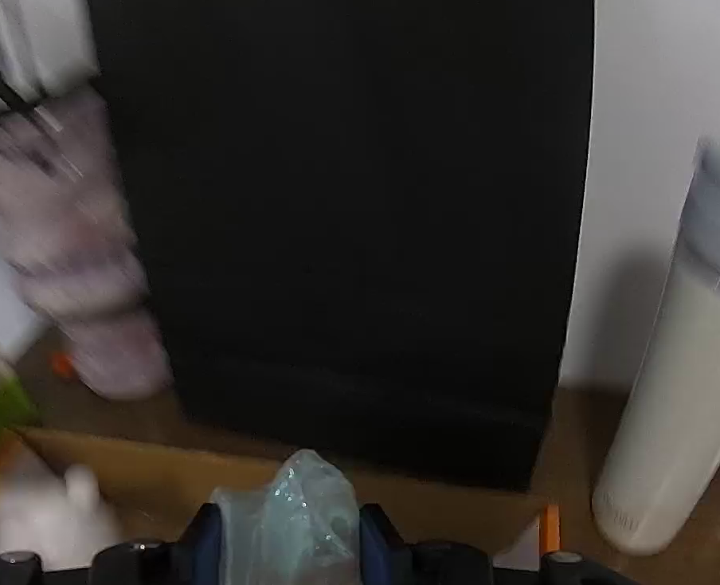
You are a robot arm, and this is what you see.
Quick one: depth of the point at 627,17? 0.279m
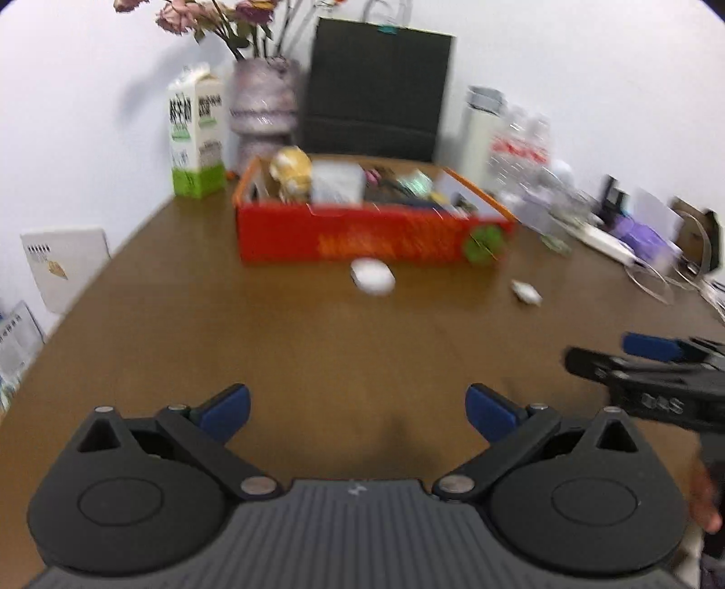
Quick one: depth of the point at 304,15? 0.489m
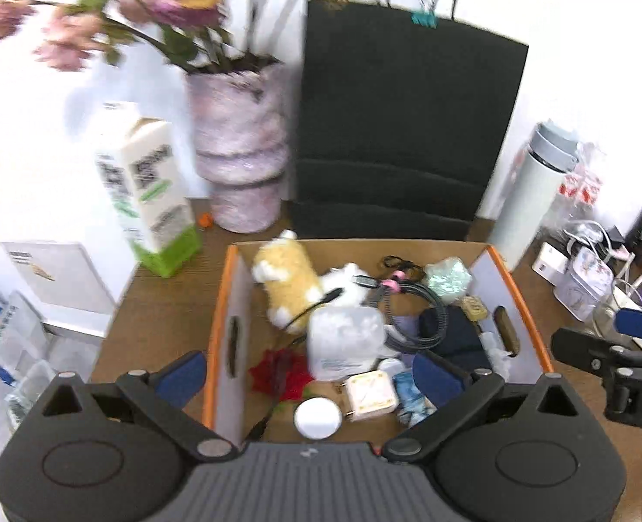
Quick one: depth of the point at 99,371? 0.299m
